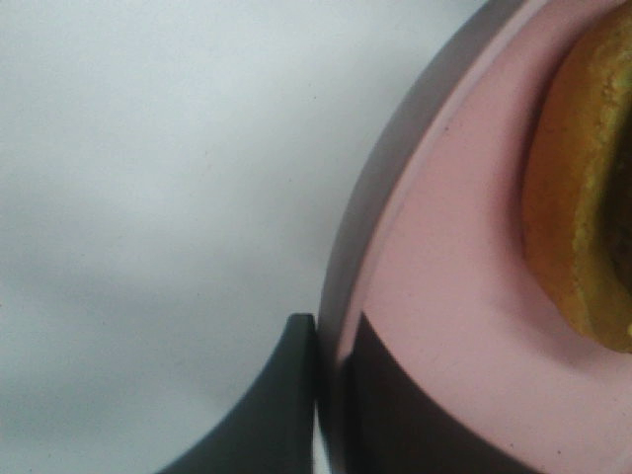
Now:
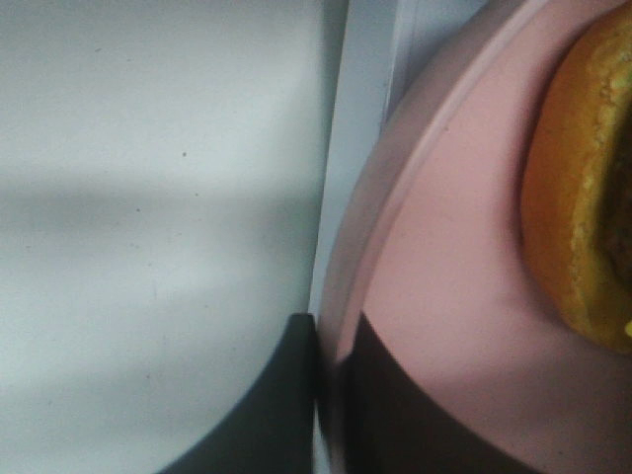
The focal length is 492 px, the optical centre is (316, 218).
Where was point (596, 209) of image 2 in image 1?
moved
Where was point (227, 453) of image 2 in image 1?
on the gripper
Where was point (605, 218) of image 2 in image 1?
moved
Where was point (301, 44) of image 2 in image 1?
out of view
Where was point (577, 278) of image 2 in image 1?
moved
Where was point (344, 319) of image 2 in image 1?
moved
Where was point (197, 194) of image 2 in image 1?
hidden
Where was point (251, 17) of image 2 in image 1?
out of view
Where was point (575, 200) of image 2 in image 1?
moved
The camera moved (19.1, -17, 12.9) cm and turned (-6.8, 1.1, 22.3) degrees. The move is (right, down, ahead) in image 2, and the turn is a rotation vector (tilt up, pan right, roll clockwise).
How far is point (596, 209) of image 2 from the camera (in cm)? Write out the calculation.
In image 1: it moved, so can't triangulate
Depth by eye ≈ 11.9 cm
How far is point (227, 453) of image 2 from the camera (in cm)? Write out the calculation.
In image 1: it moves with the camera, so can't triangulate
Depth by eye ≈ 6.2 cm
